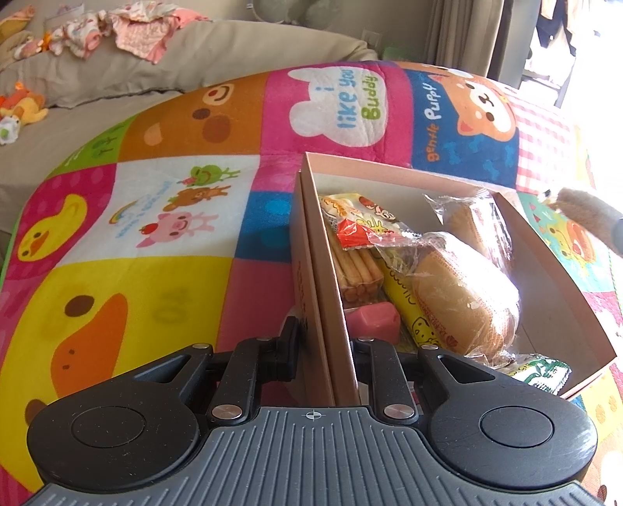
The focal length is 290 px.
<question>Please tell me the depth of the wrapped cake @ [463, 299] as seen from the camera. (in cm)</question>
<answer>12.3 cm</answer>
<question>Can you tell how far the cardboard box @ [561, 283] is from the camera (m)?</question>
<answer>0.156 m</answer>
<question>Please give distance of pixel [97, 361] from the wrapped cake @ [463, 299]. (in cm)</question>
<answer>19.7 cm</answer>
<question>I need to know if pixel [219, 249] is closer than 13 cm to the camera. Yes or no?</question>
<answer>no</answer>
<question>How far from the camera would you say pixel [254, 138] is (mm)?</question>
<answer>331 mm</answer>
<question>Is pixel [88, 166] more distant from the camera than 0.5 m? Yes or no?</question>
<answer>no</answer>
